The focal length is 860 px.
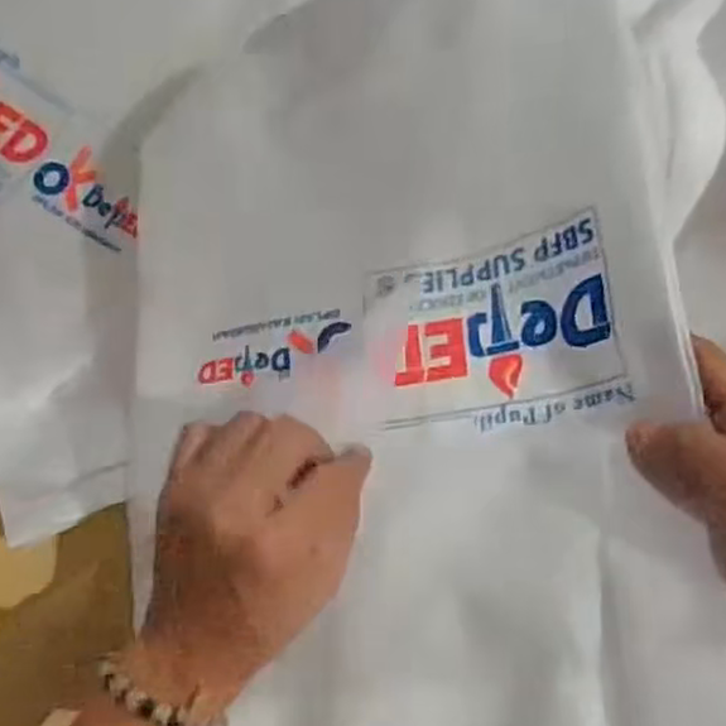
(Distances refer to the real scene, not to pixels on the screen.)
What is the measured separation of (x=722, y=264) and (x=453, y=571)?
0.677 feet

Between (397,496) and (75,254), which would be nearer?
(397,496)

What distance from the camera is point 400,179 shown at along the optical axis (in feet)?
1.655

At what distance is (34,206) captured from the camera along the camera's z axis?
0.587 meters

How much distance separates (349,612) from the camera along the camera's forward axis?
1.393 feet

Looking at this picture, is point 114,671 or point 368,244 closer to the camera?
point 114,671

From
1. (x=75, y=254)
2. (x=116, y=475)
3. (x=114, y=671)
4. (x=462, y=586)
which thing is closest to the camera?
(x=114, y=671)

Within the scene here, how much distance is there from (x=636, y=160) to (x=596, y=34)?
0.073 metres

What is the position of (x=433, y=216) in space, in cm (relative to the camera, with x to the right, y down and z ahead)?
(3.7, -7.7, 48.8)

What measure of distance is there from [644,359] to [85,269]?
34.9 cm

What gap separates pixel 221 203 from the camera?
52.7 centimetres

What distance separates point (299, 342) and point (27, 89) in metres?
0.303

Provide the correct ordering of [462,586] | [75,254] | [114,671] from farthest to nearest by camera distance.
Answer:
[75,254], [462,586], [114,671]

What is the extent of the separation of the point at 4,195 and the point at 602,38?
386 mm

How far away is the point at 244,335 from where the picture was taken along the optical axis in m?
0.481

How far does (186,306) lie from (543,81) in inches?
8.80

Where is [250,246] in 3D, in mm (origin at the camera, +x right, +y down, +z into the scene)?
(-67, -66, 512)

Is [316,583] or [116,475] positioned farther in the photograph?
[116,475]

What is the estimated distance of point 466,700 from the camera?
39.0cm

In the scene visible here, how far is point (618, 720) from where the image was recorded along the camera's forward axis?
1.175 ft

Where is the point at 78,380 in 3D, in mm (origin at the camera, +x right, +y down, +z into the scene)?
(-172, 12, 511)

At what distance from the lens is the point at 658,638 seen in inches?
14.30

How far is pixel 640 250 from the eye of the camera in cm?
41.5
